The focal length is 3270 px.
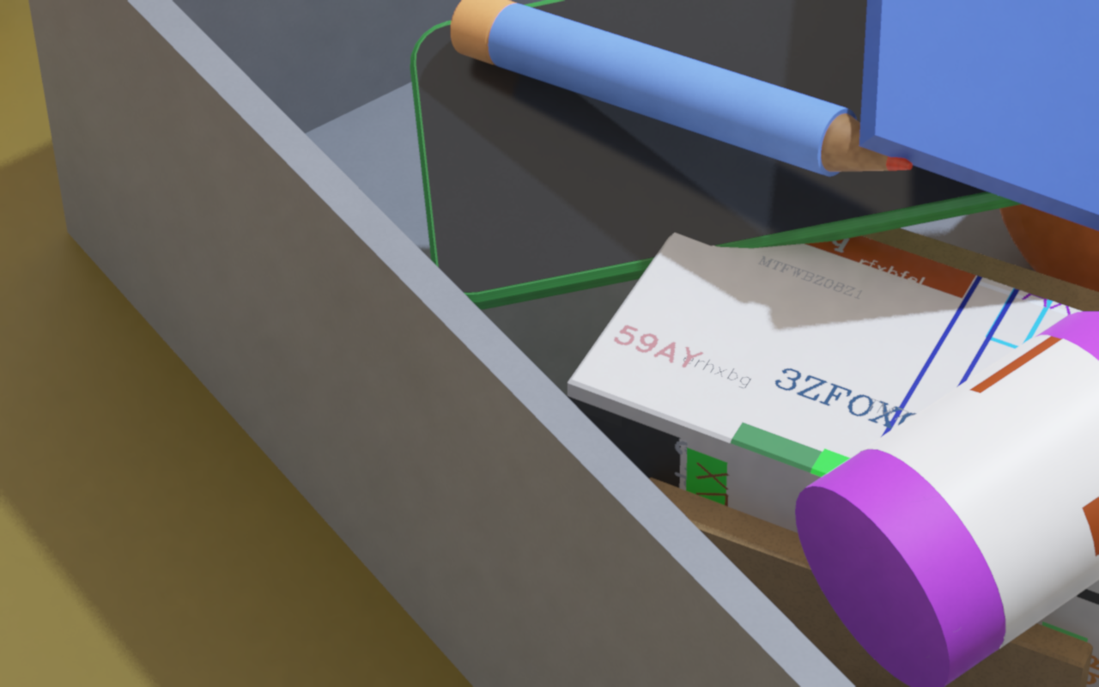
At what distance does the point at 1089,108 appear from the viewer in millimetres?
759

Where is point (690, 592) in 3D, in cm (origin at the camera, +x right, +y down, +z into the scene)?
(2.8, 4.9, 64.3)

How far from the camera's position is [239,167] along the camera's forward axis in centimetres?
74.8

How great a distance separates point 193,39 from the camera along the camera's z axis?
751 millimetres

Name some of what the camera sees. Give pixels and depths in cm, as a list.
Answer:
- marker (666, 87): 76.1 cm

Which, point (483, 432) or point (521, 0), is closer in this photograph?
point (483, 432)

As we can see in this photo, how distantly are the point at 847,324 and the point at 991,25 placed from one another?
0.08 meters

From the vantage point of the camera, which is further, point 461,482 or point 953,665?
point 461,482

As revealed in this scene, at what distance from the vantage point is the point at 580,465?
0.66 m

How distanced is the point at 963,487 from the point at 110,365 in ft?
0.88

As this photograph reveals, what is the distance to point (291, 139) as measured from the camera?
72.7 cm

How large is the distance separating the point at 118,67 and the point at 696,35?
0.461 feet

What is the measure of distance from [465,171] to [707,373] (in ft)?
0.30

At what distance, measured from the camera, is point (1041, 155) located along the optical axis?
0.75m

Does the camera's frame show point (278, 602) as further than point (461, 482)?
Yes

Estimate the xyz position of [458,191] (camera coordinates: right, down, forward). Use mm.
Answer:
(-22, -37, 797)

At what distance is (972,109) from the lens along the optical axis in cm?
74.1

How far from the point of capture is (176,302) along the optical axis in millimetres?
829
